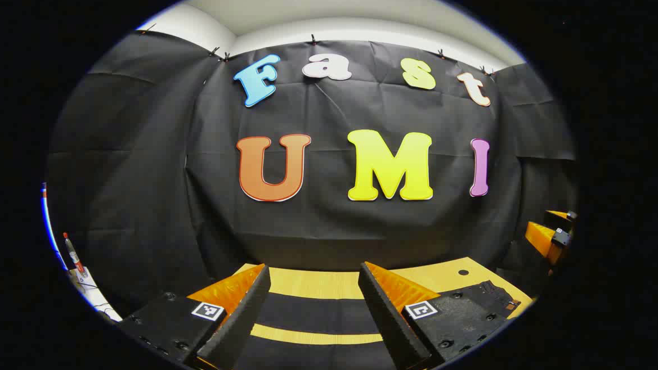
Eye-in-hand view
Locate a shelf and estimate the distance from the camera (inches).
no shelf visible
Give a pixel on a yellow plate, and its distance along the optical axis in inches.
not in the image
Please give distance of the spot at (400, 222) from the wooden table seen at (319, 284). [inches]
16.0
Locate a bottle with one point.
bottle not found
